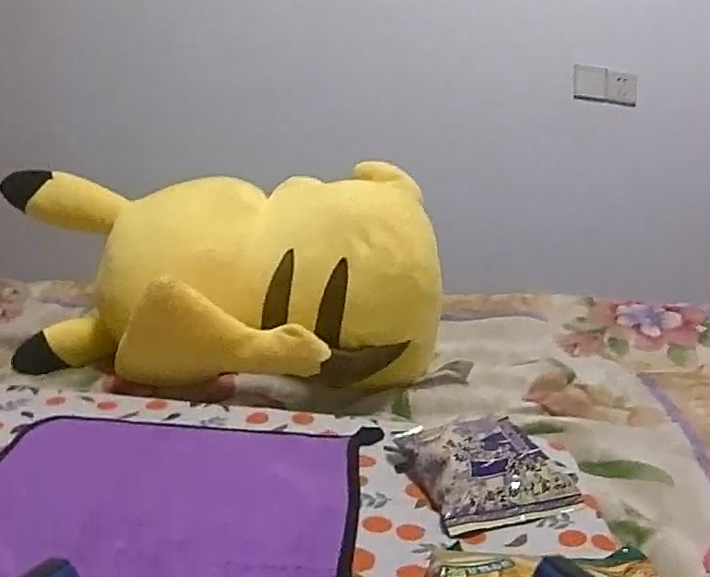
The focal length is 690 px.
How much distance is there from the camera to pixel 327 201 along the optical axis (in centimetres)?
73.5

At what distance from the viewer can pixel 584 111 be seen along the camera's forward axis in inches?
65.95

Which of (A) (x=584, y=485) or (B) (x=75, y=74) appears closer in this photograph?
(A) (x=584, y=485)

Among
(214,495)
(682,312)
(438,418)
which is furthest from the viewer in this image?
(682,312)

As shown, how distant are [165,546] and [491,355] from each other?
0.545 metres

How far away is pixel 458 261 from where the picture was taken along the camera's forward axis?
1793 millimetres

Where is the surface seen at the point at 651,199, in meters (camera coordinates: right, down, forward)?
(0.791, -0.261, 1.704)

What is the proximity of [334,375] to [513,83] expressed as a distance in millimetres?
1246

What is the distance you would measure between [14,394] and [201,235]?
258mm

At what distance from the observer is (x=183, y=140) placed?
1.779 metres

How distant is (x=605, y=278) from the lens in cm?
176.5

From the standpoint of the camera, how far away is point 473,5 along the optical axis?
1644 mm

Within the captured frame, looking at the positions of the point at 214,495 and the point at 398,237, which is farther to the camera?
the point at 398,237

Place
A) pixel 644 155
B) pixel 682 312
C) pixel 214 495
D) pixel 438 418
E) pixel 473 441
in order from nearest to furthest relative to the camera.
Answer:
pixel 214 495 < pixel 473 441 < pixel 438 418 < pixel 682 312 < pixel 644 155

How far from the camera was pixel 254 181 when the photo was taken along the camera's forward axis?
179.0 centimetres

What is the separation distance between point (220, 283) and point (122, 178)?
1264 mm

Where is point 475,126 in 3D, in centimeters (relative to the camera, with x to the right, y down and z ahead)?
(31.0, -42.3, 171.4)

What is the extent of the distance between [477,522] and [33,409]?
16.91 inches

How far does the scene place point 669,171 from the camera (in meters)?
1.683

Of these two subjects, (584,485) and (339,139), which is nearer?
(584,485)

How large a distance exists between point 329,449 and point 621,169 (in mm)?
1432

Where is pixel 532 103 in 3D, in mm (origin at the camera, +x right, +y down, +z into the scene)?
(456, -487, 1684)

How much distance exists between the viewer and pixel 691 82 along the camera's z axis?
1624 mm
